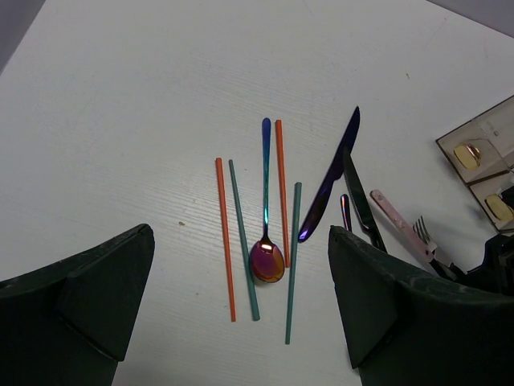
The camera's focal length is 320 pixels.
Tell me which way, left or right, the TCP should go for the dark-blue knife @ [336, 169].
right
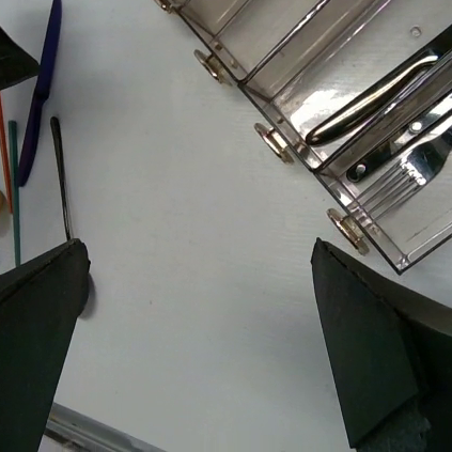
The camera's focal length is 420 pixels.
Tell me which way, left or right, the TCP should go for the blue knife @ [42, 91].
left
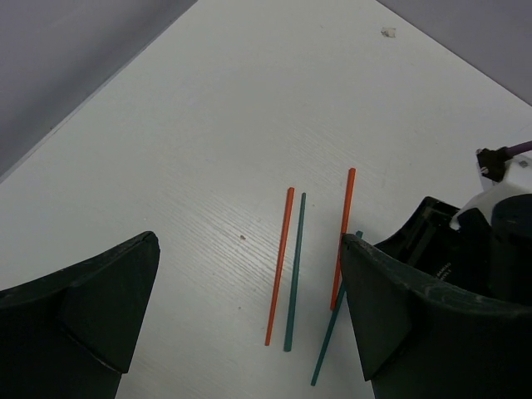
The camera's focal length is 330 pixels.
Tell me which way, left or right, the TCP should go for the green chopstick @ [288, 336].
right
